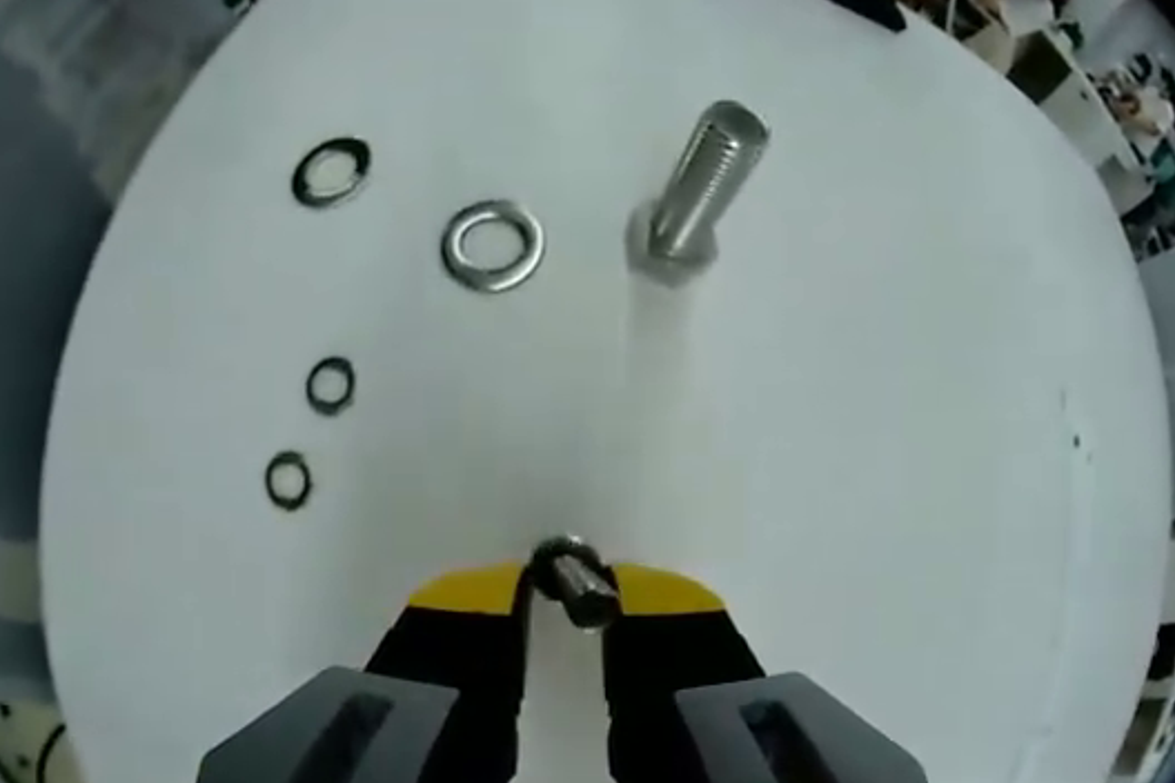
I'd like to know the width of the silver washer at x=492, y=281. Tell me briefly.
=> Somewhere near 0.035 meters.
